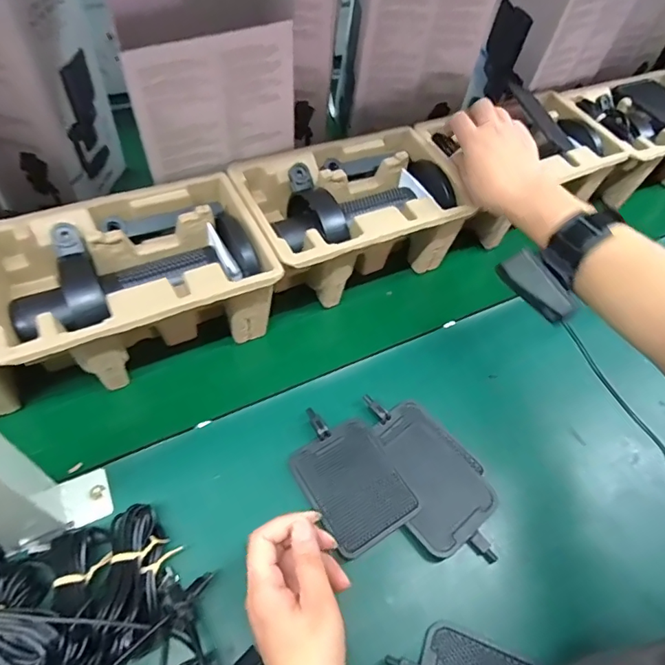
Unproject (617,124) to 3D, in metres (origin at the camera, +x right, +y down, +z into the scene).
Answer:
(0.364, -0.266, 0.611)

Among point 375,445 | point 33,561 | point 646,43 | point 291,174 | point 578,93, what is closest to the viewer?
point 33,561

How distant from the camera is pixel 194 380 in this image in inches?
19.29

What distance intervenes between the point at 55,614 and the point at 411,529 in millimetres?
254

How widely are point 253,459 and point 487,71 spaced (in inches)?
24.14

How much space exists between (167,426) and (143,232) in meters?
0.186

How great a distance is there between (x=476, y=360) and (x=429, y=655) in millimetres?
277

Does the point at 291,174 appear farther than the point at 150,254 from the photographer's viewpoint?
Yes

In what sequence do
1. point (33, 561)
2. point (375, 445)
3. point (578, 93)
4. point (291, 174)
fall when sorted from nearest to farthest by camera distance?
point (33, 561)
point (375, 445)
point (291, 174)
point (578, 93)

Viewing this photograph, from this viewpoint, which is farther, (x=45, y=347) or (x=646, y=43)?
(x=646, y=43)

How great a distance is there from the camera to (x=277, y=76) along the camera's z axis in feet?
1.478

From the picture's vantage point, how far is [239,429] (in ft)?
1.533

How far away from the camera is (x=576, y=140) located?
589 mm

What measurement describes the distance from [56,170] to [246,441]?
1.111 feet

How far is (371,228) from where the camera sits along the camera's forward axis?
45.9 centimetres

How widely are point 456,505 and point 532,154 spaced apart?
32.7 centimetres

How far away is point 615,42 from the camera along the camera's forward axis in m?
0.680

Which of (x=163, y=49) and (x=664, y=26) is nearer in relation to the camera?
(x=163, y=49)

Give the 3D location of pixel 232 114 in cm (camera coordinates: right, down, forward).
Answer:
(-9.3, -20.3, 45.0)

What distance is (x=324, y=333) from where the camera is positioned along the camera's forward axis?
542mm

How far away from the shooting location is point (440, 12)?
529mm

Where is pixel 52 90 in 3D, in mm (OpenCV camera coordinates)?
(-265, -229, 459)

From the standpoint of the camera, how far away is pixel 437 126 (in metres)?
0.571
